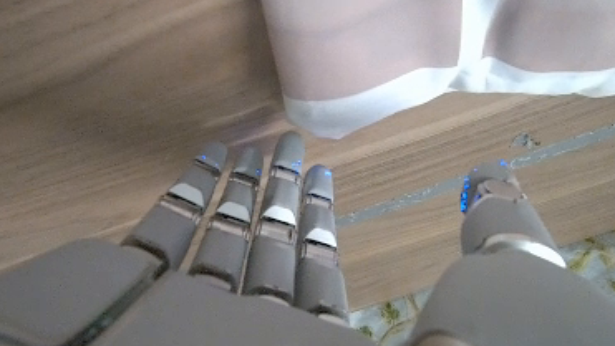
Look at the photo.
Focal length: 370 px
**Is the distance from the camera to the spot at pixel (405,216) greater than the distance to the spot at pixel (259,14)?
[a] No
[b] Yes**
[b] Yes

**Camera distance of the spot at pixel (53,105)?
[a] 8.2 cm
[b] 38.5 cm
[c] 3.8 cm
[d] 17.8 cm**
[d] 17.8 cm

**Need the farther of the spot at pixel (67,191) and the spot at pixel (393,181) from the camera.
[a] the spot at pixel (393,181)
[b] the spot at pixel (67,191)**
[a] the spot at pixel (393,181)

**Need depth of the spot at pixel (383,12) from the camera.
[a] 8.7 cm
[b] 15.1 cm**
[b] 15.1 cm

